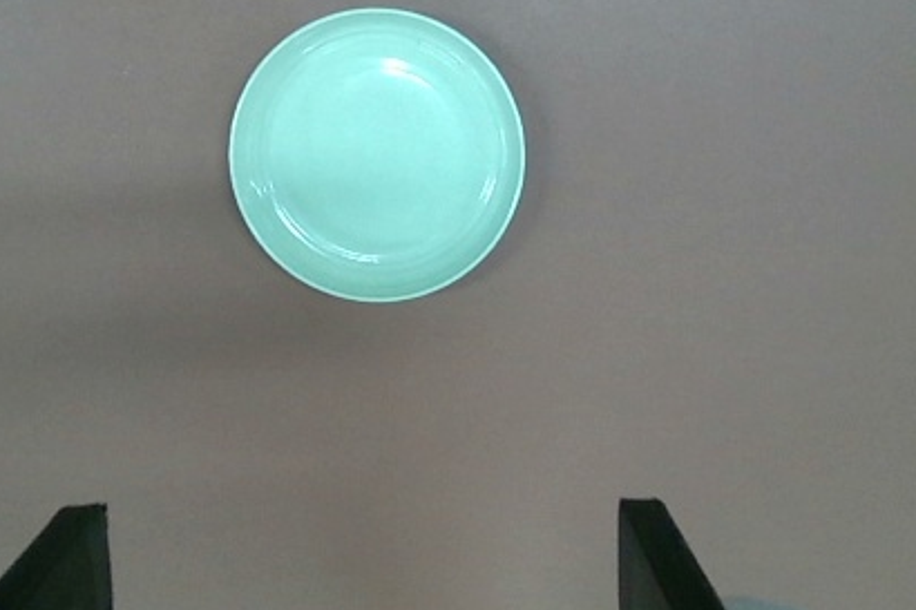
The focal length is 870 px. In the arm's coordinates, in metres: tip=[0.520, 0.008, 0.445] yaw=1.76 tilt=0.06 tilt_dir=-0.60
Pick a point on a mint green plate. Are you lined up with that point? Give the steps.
Mint green plate: at (378, 137)
Going straight down, the gripper lands at: (427, 186)
Gap right in the picture ≈ -0.033 m
Gap up in the picture ≈ 0.034 m
Picture right, in the arm's axes = (cos(yaw), sin(yaw)) = (cos(1.76), sin(1.76)) = (-0.188, 0.982)
Picture up, in the arm's axes = (-sin(yaw), cos(yaw)) = (-0.982, -0.188)
Move = gap right × picture right + gap up × picture up = -0.033 × (-0.188, 0.982) + 0.034 × (-0.982, -0.188) = (-0.027, -0.039) m
New position = tip + move = (0.520, 0.008) + (-0.027, -0.039) = (0.493, -0.031) m
Length of the move = √((-0.027)² + (-0.039)²) = 0.047 m
Lined up (within 0.02 m)? 0.047 ≥ 0.02, so no
